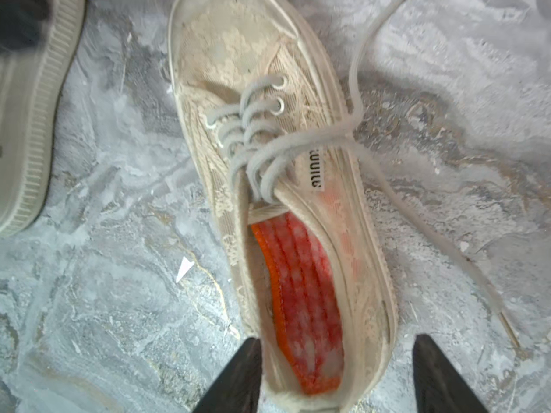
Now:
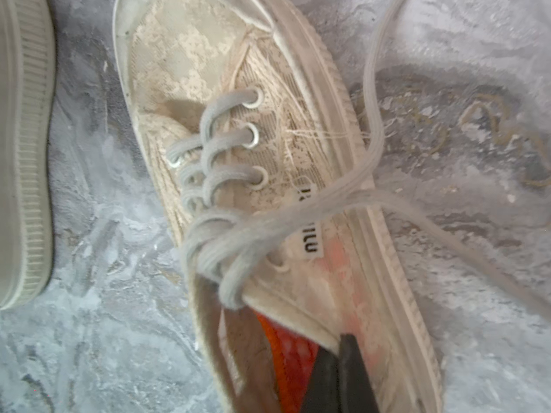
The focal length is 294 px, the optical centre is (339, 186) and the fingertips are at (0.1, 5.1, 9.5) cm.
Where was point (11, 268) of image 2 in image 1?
[8, 196]
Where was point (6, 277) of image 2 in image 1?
[3, 204]
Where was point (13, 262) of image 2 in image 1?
[11, 192]
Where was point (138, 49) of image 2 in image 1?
[189, 38]
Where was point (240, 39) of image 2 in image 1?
[273, 41]
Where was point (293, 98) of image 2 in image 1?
[309, 86]
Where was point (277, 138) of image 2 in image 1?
[296, 111]
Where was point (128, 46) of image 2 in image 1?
[182, 34]
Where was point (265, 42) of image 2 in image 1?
[291, 46]
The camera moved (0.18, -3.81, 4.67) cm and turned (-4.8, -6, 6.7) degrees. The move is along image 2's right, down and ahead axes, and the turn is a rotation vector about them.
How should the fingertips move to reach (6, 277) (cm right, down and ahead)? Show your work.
In image 1: (3, 204)
Lens distortion: small
Corrected for the turn = (3, 204) rotated by (4.8, 6, -6.7) degrees = (71, 212)
Parallax in x = 71 - 6 = 65 px
Pixels from centre = 71 - 339 = -268 px
Depth = (focal length × move right - pixels from centre × move ahead) / parallax = (294 × 0.18 - (-268) × 4.67) / 65 = (52.92 - (-1251.56)) / 65 = 1304.48 / 65 = 20.1 cm
Right of the camera ≈ -22.8 cm
Down from the camera ≈ 5.8 cm
From the fingertips = (right, down, depth) - fingertips = (-22.8, 5.8, 20.1) - (0.1, 5.1, 9.5) = (-22.9, 0.7, 10.6) cm
Between the fingers? no
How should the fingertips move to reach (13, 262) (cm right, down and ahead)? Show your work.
In image 1: (11, 192)
Lens distortion: small
Corrected for the turn = (11, 192) rotated by (4.8, 6, -6.7) degrees = (75, 201)
Parallax in x = 75 - 13 = 62 px
Pixels from centre = 75 - 339 = -264 px
Depth = (focal length × move right - pixels from centre × move ahead) / parallax = (294 × 0.18 - (-264) × 4.67) / 62 = (52.92 - (-1232.88)) / 62 = 1285.8 / 62 = 20.7 cm
Right of the camera ≈ -23.0 cm
Down from the camera ≈ 5.0 cm
From the fingertips = (right, down, depth) - fingertips = (-23.0, 5.0, 20.7) - (0.1, 5.1, 9.5) = (-23.1, -0.1, 11.2) cm
Between the fingers? no
